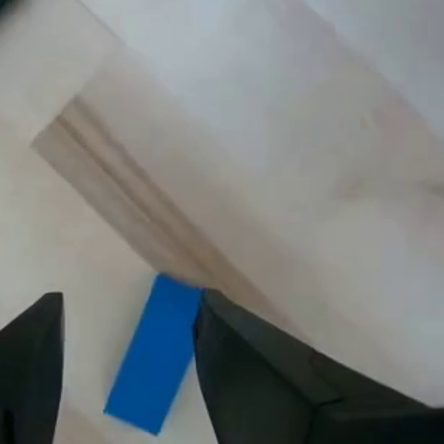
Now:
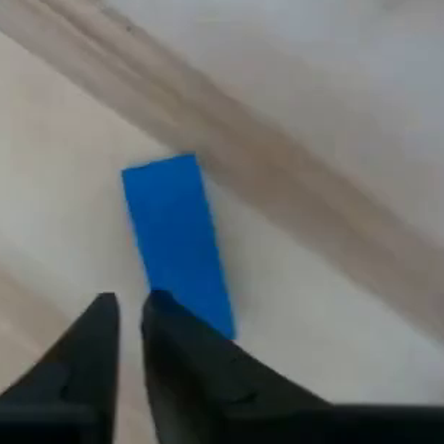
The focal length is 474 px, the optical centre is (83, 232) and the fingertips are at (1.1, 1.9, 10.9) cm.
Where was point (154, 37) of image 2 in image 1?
[157, 184]
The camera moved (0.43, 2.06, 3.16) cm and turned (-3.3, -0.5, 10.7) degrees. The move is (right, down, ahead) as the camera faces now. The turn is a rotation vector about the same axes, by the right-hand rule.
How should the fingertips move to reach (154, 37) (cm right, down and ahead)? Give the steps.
In image 1: (157, 184)
Lens distortion: small
Without the rotation = (157, 184) rotated by (3.3, 0.5, -10.7) degrees = (149, 143)
Disparity in y = 143 - 37 = 106 px
Pixels from centre = 143 - 232 = -89 px
Depth = (focal length · move down - pixels from centre · move ahead) / disparity = (474 · 2.06 - (-89) · 3.16) / 106 = (976.44 - (-281.24)) / 106 = 1257.68 / 106 = 11.9 cm
Right of the camera = (x - centre x) · depth / focal length = (154 - 83) · 11.9 / 474 = 1.8 cm
Down from the camera = (y - centre y) · depth / focal length = (37 - 232) · 11.9 / 474 = -4.9 cm
From the fingertips = (right, down, depth) - fingertips = (1.8, -4.9, 11.9) - (1.1, 1.9, 10.9) = (0.7, -6.8, 1.0) cm
Would the fingertips close on that exact spot? no
